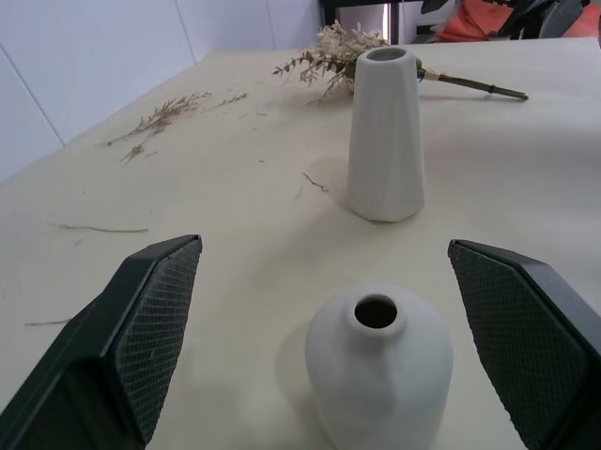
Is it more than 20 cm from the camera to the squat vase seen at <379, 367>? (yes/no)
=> no
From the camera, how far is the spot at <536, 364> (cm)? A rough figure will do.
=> The spot at <536, 364> sits about 7 cm away.
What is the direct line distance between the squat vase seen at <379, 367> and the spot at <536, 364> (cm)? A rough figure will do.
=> Around 8 cm.
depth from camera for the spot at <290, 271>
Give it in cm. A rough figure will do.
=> The spot at <290, 271> sits about 30 cm away.
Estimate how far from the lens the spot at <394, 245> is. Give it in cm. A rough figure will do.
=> 31 cm, roughly.
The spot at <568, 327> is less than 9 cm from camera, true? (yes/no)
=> yes
